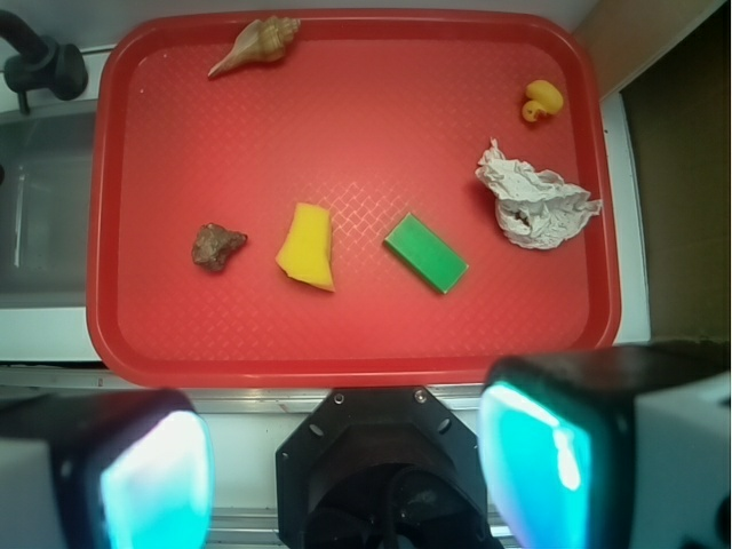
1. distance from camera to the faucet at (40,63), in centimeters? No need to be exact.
27cm
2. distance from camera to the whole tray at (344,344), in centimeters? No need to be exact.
29cm
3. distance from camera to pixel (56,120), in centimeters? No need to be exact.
31cm
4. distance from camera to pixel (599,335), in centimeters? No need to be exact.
28cm
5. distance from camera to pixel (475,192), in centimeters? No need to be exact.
30cm
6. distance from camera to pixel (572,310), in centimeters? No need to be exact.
29cm
